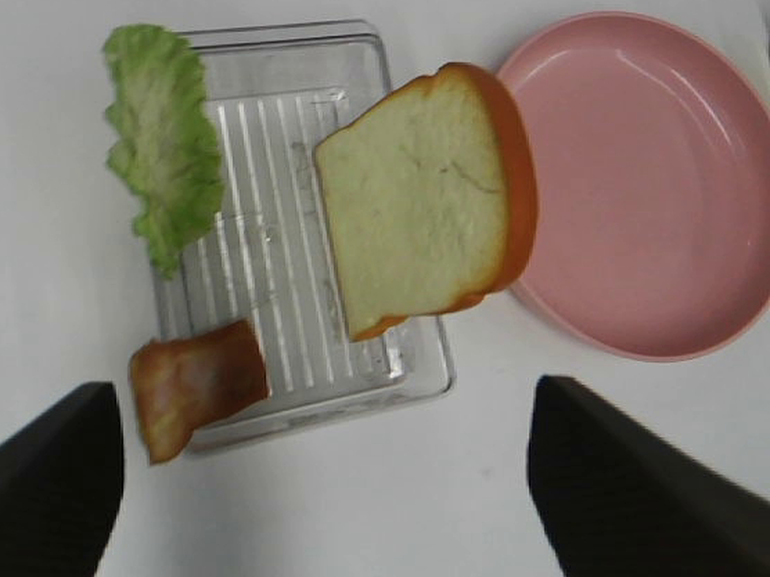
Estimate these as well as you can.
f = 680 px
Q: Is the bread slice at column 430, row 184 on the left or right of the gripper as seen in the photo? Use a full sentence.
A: To bring the tool in line with the bread slice at column 430, row 184, nudge it right.
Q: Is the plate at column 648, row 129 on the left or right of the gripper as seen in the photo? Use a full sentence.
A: To bring the tool in line with the plate at column 648, row 129, nudge it right.
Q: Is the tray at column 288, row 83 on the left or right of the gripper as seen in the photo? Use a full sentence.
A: To bring the tool in line with the tray at column 288, row 83, nudge it left.
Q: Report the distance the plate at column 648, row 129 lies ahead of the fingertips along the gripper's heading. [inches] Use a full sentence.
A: Measured along the approach axis, the fingertips are short of the plate at column 648, row 129 by 13.0 in.
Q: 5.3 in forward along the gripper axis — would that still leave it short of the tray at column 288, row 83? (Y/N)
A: Y
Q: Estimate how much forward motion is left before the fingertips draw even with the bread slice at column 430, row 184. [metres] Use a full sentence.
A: Projected onto the approach axis, the distance from the fingertips to the bread slice at column 430, row 184 comes to 0.182 m.
